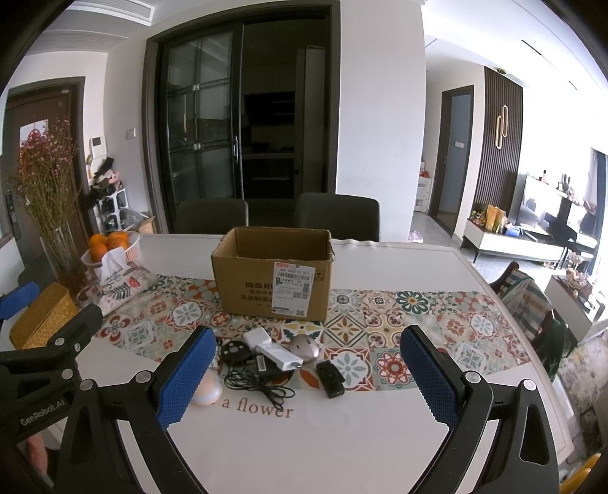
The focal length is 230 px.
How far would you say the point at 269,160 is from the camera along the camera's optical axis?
10.279ft

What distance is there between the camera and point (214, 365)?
1.212ft

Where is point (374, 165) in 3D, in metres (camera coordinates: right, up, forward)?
(0.458, 0.655, 1.460)

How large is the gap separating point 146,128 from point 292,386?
2.06m

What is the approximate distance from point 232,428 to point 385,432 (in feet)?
0.77

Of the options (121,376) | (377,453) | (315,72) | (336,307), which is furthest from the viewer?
(315,72)

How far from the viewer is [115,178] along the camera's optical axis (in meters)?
1.50

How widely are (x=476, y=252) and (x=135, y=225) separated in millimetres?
3437

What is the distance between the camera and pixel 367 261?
0.72 metres

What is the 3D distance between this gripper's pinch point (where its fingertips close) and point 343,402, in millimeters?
286

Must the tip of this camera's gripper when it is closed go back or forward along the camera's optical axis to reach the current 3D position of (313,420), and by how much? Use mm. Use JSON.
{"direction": "forward", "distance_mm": 174}

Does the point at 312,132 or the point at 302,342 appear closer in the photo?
the point at 302,342

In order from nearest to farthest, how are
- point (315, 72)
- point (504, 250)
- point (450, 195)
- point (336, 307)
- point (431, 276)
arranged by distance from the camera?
point (336, 307) < point (431, 276) < point (315, 72) < point (504, 250) < point (450, 195)

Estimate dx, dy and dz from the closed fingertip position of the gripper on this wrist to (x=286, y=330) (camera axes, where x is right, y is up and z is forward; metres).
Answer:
(-0.045, -0.106, 0.345)

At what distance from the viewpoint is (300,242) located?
55.6cm

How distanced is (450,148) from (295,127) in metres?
2.77

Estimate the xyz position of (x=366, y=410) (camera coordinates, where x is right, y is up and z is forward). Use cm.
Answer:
(9.6, -24.1, 31.5)

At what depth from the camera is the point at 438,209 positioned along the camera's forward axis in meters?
3.39

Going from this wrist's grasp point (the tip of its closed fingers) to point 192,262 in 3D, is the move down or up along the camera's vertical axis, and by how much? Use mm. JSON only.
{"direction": "up", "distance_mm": 36}

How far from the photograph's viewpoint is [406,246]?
0.82 metres

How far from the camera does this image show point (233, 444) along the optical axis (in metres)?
0.26

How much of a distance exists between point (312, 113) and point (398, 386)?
1.75 meters

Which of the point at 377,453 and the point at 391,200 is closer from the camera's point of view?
the point at 377,453

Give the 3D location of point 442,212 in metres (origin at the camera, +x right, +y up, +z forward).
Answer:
(2.234, 0.807, 3.348)

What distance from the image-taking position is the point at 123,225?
159.4 centimetres

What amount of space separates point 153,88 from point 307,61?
1266 millimetres

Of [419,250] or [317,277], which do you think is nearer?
[317,277]
